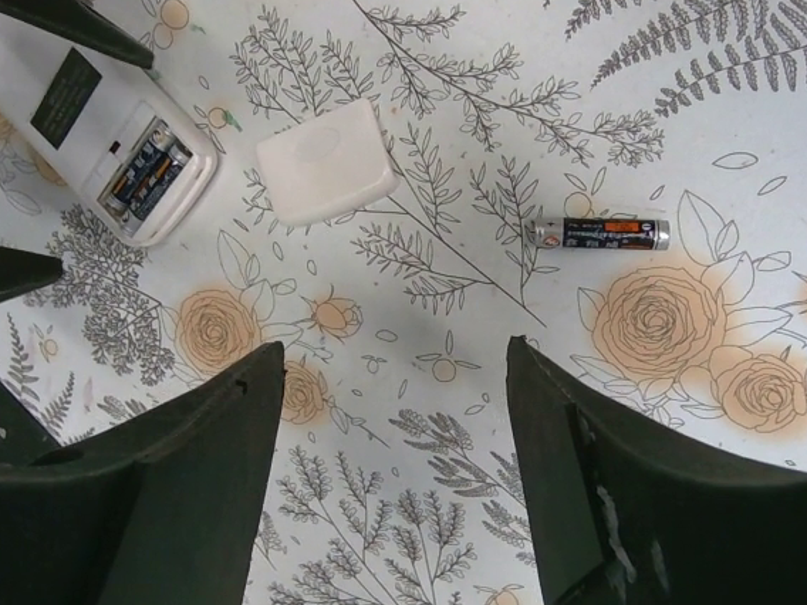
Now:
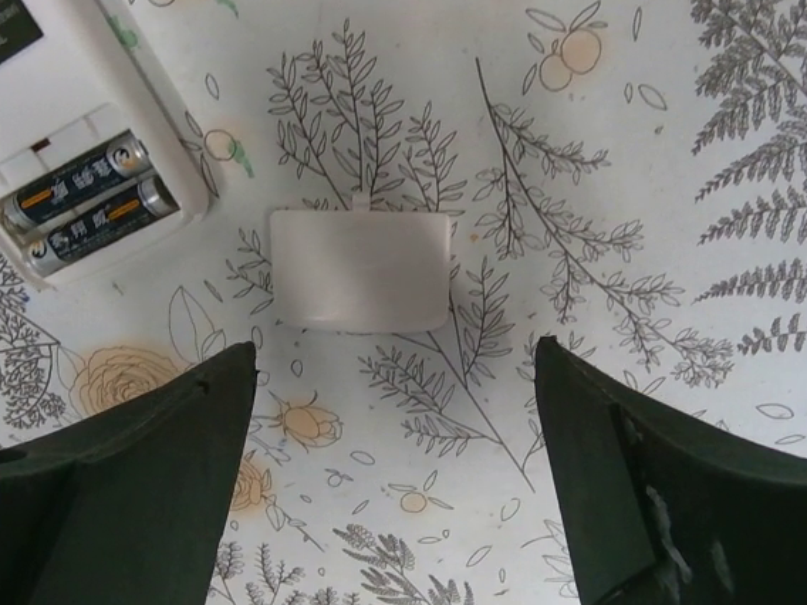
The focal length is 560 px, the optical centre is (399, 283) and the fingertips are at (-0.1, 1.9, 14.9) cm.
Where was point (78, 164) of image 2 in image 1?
[136, 152]
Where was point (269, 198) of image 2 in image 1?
[254, 140]
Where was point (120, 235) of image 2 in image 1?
[165, 187]
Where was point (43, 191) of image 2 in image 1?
[122, 178]
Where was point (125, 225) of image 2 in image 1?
[166, 178]
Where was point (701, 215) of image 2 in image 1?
[555, 16]
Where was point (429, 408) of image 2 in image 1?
[420, 268]
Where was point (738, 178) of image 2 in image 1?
out of view
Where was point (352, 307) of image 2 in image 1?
[325, 196]
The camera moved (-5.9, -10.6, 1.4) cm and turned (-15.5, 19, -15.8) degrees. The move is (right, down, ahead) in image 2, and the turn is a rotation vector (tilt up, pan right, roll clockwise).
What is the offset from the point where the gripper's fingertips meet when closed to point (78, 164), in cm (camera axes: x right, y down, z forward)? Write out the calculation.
Match in image 1: (136, 152)
Lens distortion: small
With the camera's turn undone = (136, 152) rotated by (15.5, -19, 15.8) degrees = (-114, -220)
Shift in y = -220 - 164 = -384 px
Pixels from centre = -220 - 283 = -503 px
Depth = (focal length * move down - pixels from centre * move ahead) / shift = (560 * (-10.6) - (-503) * 1.4) / (-384) = (-5936 - (-704.2)) / (-384) = -5231.8 / (-384) = 13.6 cm
Right of the camera = (x - centre x) * depth / focal length = (78 - 399) * 13.6 / 560 = -7.8 cm
Down from the camera = (y - centre y) * depth / focal length = (164 - 283) * 13.6 / 560 = -2.9 cm
From the fingertips = (right, down, depth) - fingertips = (-7.8, -2.9, 13.6) - (-0.1, 1.9, 14.9) = (-7.7, -4.8, -1.3) cm
Between the fingers? no
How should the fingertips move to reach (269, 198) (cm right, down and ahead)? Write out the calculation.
Match in image 1: (254, 140)
Lens distortion: small
With the camera's turn undone = (254, 140) rotated by (15.5, -19, 15.8) degrees = (78, -155)
Shift in y = -155 - 198 = -353 px
Pixels from centre = -155 - 283 = -438 px
Depth = (focal length * move down - pixels from centre * move ahead) / shift = (560 * (-10.6) - (-438) * 1.4) / (-353) = (-5936 - (-613.2)) / (-353) = -5322.8 / (-353) = 15.1 cm
Right of the camera = (x - centre x) * depth / focal length = (269 - 399) * 15.1 / 560 = -3.5 cm
Down from the camera = (y - centre y) * depth / focal length = (198 - 283) * 15.1 / 560 = -2.3 cm
From the fingertips = (right, down, depth) - fingertips = (-3.5, -2.3, 15.1) - (-0.1, 1.9, 14.9) = (-3.4, -4.2, 0.2) cm
Between the fingers? no
